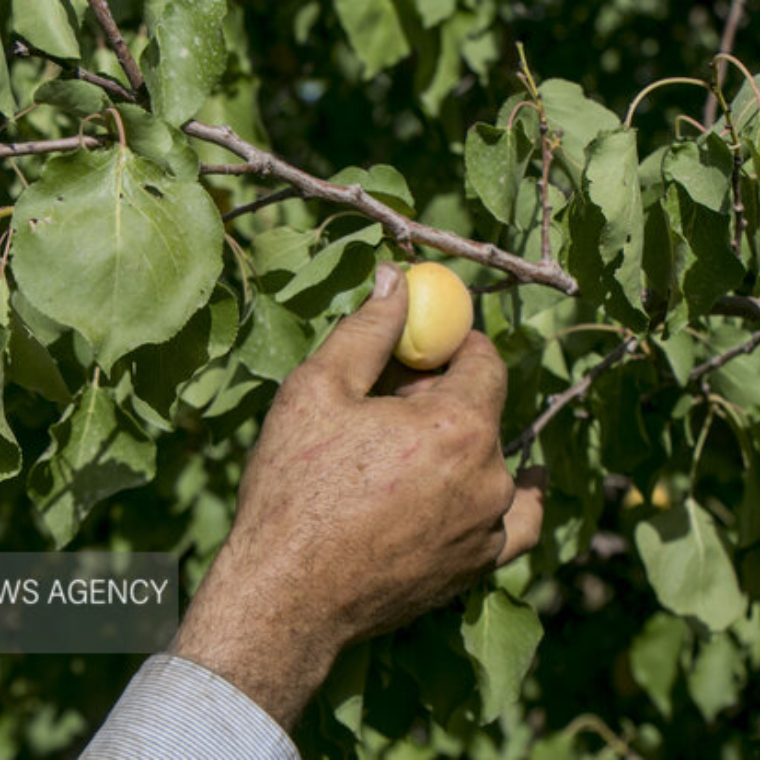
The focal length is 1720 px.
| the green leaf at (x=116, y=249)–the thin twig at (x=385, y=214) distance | 0.161 m |
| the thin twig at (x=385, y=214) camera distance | 0.744 m |
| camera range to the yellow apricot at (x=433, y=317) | 0.748 m |
